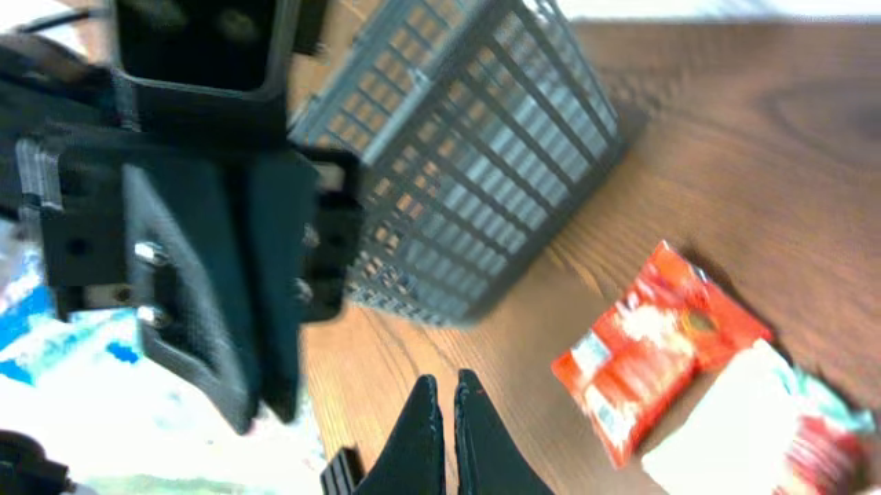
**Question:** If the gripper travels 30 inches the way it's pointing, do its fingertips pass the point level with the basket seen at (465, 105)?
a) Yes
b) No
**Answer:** a

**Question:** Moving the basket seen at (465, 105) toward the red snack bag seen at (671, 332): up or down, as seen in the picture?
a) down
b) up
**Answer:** a

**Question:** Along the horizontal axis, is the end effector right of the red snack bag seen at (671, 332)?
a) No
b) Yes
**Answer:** a

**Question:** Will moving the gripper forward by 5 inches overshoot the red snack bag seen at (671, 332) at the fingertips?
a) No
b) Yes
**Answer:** a

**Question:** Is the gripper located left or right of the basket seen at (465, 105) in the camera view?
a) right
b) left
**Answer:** b

